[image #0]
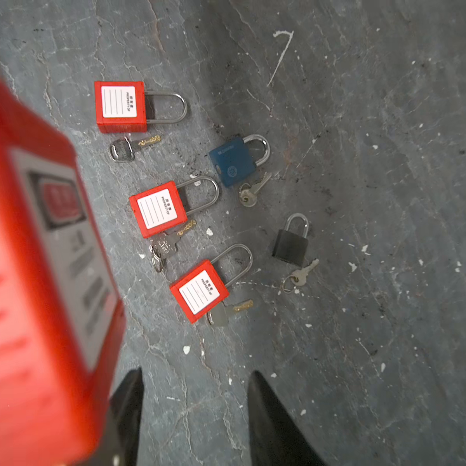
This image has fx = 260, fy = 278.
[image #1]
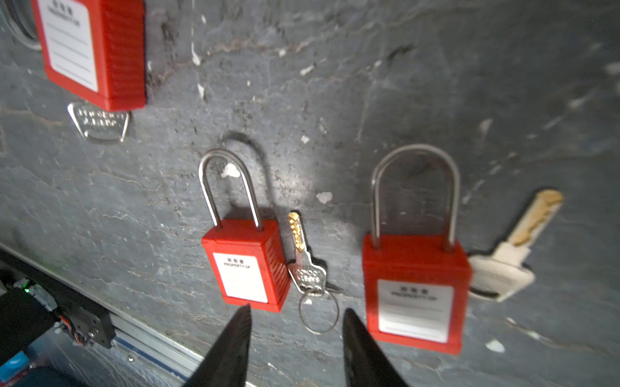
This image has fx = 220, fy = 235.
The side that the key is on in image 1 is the right.
